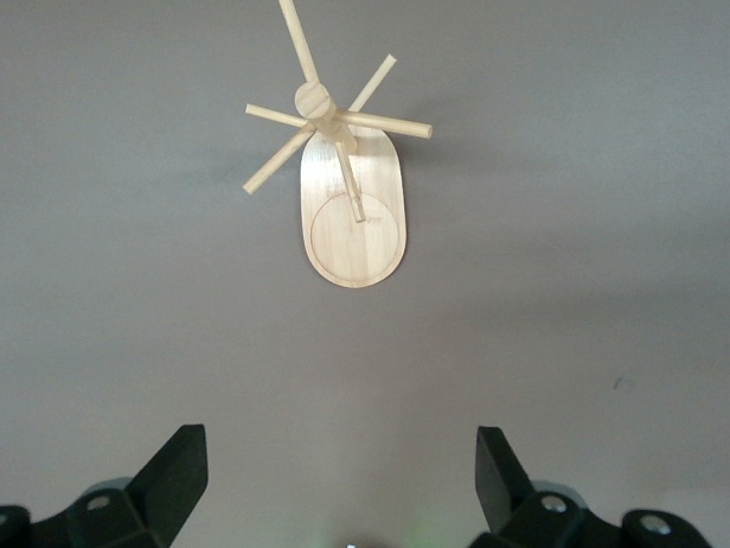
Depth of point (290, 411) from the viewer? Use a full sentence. Point (290, 411) has a depth from the camera of 67.4 centimeters.
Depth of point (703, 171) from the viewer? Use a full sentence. Point (703, 171) has a depth from the camera of 58.7 centimeters.
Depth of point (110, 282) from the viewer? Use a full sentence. Point (110, 282) has a depth from the camera of 65.2 centimeters.
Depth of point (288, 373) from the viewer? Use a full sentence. Point (288, 373) has a depth from the camera of 66.4 centimeters.
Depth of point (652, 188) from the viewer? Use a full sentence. Point (652, 188) has a depth from the camera of 59.4 centimeters.
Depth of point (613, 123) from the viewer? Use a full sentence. Point (613, 123) has a depth from the camera of 58.3 centimeters.
